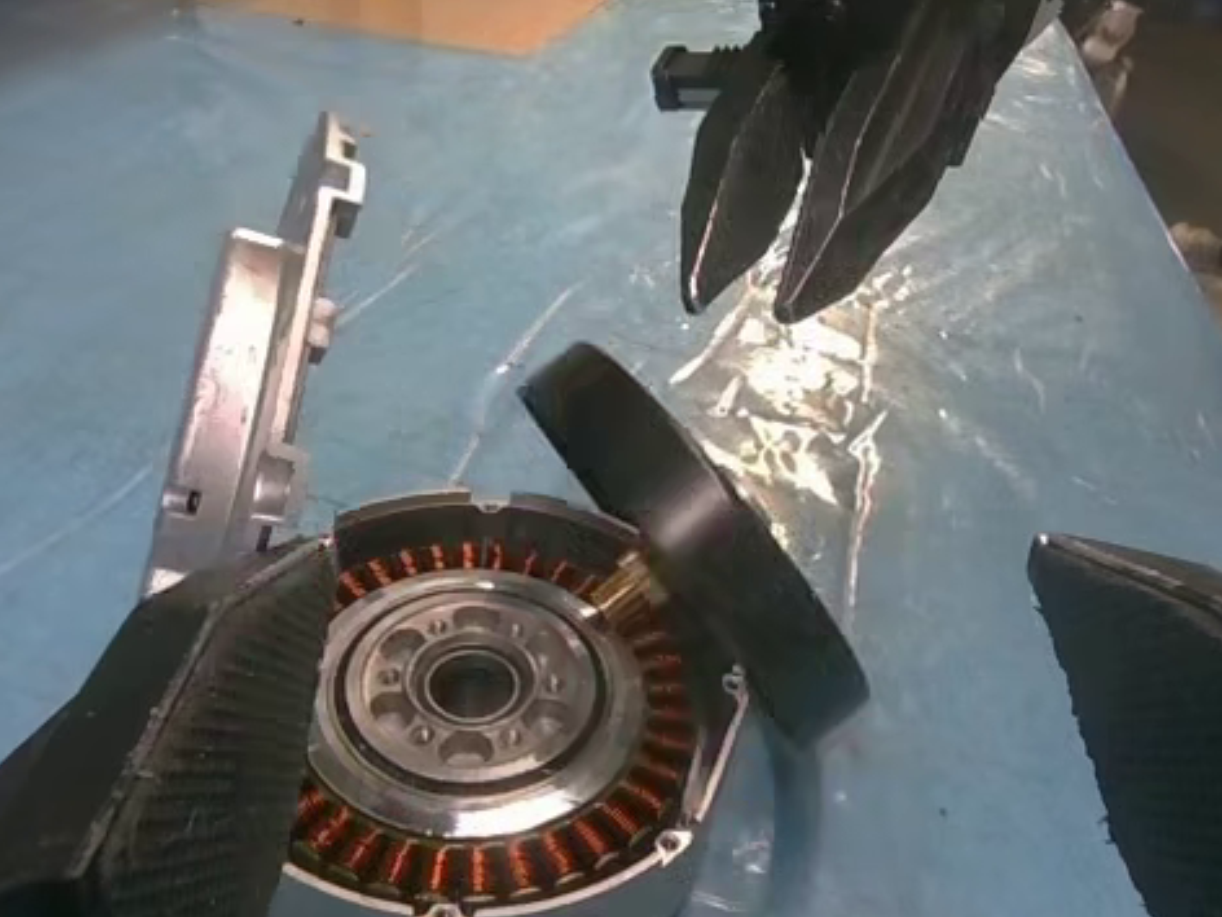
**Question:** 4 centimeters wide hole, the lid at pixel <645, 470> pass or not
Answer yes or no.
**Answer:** Yes

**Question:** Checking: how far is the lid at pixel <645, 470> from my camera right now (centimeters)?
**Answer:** 17.6 centimeters

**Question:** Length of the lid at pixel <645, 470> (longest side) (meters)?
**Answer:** 0.083 meters

